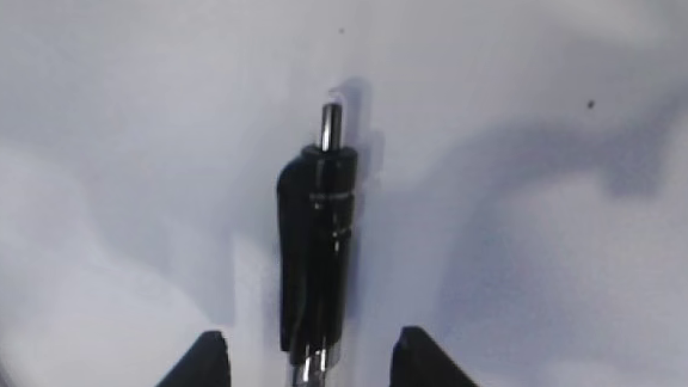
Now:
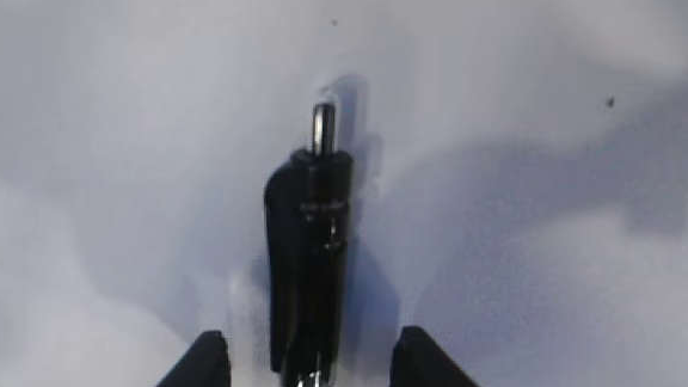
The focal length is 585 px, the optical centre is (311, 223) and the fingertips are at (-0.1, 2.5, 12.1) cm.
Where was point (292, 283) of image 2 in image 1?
[300, 266]
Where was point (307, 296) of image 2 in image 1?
[314, 278]
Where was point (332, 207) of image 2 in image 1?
[338, 197]
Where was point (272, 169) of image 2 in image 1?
[285, 162]
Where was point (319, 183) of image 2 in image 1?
[327, 175]
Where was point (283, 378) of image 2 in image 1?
[292, 356]
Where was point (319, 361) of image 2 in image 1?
[324, 342]
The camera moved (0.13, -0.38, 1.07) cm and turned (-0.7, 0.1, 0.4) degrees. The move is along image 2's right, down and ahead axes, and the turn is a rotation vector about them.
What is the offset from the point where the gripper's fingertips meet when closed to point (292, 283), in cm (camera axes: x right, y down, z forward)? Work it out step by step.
Match in image 1: (300, 266)
Lens distortion: small
Without the rotation = (300, 266) rotated by (0.7, -0.1, -0.4) degrees = (299, 259)
Parallax in y = 259 − 283 = -24 px
Pixels from centre = 259 − 223 = 36 px
Depth = (focal length × move down − pixels from centre × move ahead) / parallax = (585 × (-0.38) − 36 × 1.07) / (-24) = (-222.3 − 38.52) / (-24) = -260.82 / (-24) = 10.9 cm
Right of the camera = (x − centre x) × depth / focal length = (292 − 311) × 10.9 / 585 = -0.4 cm
Down from the camera = (y − centre y) × depth / focal length = (283 − 223) × 10.9 / 585 = 1.1 cm
Offset = (right, down, depth) − fingertips = (-0.4, 1.1, 10.9) − (-0.1, 2.5, 12.1) = (-0.3, -1.4, -1.2) cm
Would closing now pinch that exact spot? no
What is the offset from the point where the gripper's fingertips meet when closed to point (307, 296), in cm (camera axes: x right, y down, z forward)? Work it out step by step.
Match in image 1: (314, 278)
Lens distortion: small
Without the rotation = (314, 278) rotated by (0.7, -0.1, -0.4) degrees = (313, 271)
Parallax in y = 271 − 296 = -25 px
Pixels from centre = 271 − 223 = 48 px
Depth = (focal length × move down − pixels from centre × move ahead) / parallax = (585 × (-0.38) − 48 × 1.07) / (-25) = (-222.3 − 51.36) / (-25) = -273.66 / (-25) = 10.9 cm
Right of the camera = (x − centre x) × depth / focal length = (307 − 311) × 10.9 / 585 = -0.1 cm
Down from the camera = (y − centre y) × depth / focal length = (296 − 223) × 10.9 / 585 = 1.4 cm
Offset = (right, down, depth) − fingertips = (-0.1, 1.4, 10.9) − (-0.1, 2.5, 12.1) = (0.0, -1.1, -1.2) cm
Would closing now pinch that exact spot? maybe
